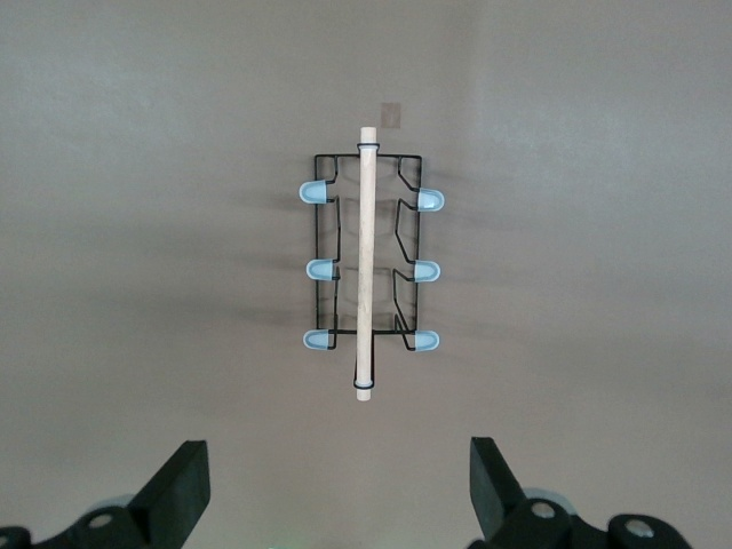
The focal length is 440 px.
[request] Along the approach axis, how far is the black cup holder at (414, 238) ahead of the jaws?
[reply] around 411 millimeters
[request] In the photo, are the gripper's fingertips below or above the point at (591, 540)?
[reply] above
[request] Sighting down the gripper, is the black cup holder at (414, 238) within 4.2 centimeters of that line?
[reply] no
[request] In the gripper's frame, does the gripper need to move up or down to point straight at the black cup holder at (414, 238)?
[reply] up
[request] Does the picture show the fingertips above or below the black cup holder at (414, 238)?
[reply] below
